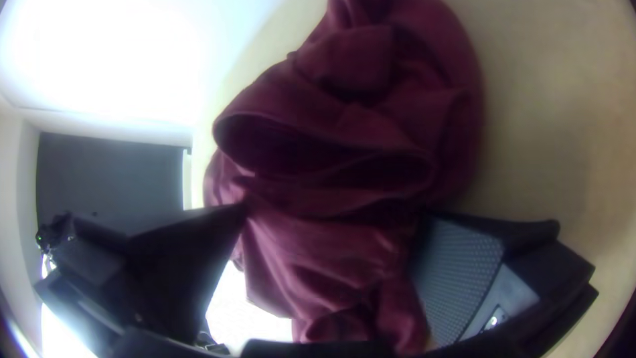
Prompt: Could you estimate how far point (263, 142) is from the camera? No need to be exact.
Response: 0.10 m

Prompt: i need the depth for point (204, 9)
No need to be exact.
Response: 0.31 m

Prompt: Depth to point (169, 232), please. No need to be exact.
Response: 0.06 m

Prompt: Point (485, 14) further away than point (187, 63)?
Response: No

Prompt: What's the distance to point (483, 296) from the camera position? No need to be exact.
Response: 0.05 m

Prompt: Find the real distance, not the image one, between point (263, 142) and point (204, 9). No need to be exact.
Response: 0.42 m

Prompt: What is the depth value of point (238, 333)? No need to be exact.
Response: 0.32 m

